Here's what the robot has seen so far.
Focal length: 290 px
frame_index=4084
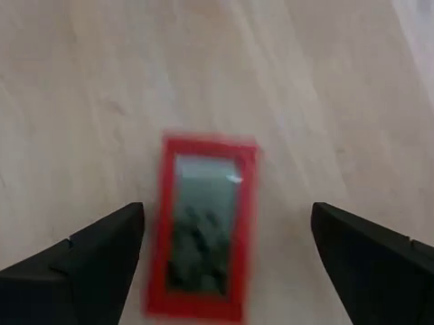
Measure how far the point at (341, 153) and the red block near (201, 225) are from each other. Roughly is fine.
6 cm
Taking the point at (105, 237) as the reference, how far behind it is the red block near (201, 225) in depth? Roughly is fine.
4 cm
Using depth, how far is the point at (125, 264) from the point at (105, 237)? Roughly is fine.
2 cm
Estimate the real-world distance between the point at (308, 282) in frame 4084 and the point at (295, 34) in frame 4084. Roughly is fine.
10 cm
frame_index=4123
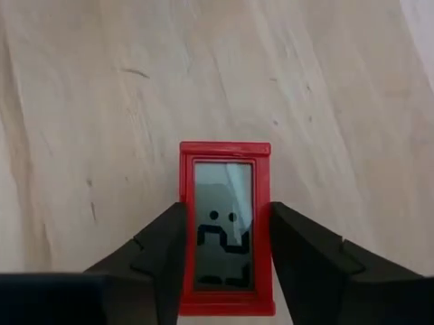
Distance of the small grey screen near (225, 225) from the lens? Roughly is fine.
11 cm
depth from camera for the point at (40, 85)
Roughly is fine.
13 cm
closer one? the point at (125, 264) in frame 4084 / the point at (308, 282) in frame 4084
the point at (125, 264) in frame 4084
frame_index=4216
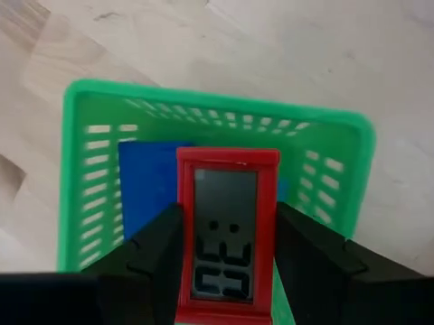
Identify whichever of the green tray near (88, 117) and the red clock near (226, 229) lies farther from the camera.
the green tray
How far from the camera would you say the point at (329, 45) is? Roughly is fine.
16 cm
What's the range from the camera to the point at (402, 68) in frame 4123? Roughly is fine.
14 cm
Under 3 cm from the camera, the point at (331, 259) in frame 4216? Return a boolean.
false
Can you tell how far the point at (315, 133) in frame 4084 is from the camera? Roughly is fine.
12 cm
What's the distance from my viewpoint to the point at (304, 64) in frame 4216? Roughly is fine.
16 cm
